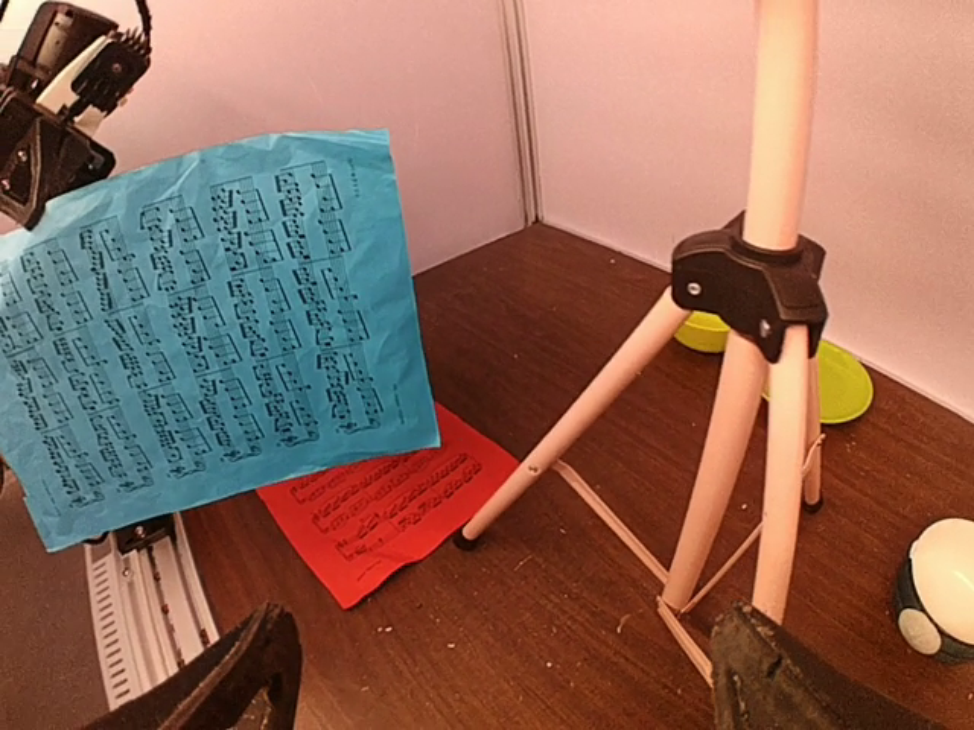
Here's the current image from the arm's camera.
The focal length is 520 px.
Question: Suppose a camera move to centre the tripod leg @ (746, 365) is too large. Which side of centre will the tripod leg @ (746, 365) end up on, left or right?
Answer: left

Question: Compared with the left side of the image, does the right side show more or less of the tripod leg @ (746, 365)?
Answer: more

